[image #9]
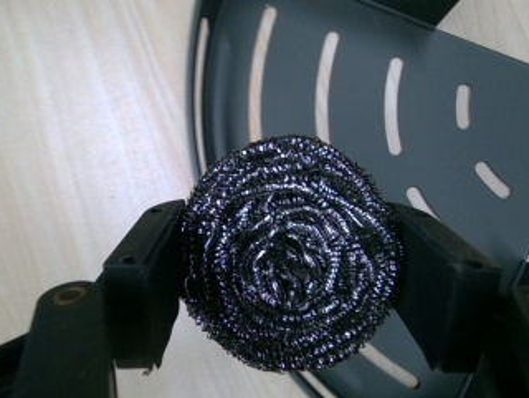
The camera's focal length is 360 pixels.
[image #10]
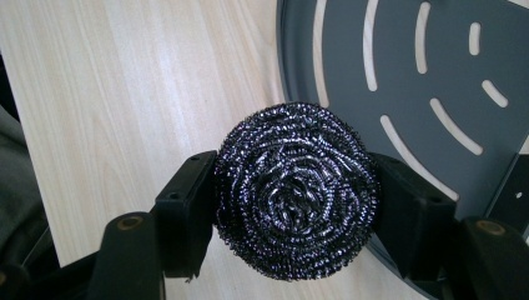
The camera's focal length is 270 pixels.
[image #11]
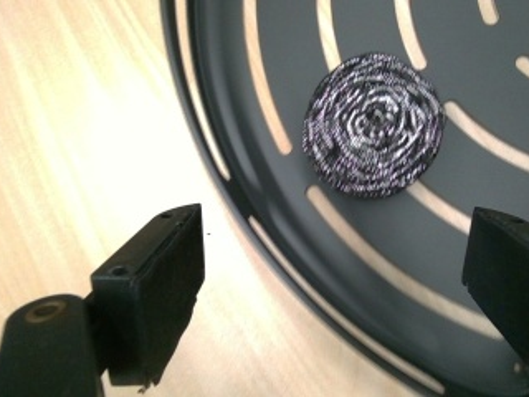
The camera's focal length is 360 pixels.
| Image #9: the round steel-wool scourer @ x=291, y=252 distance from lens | 72 millimetres. |
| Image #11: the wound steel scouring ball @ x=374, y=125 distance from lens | 141 millimetres. |
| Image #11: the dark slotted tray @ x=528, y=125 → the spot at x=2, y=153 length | 289 millimetres. |
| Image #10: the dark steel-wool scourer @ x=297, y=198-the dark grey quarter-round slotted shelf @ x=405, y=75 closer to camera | The dark steel-wool scourer. |
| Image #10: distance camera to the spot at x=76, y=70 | 239 millimetres. |
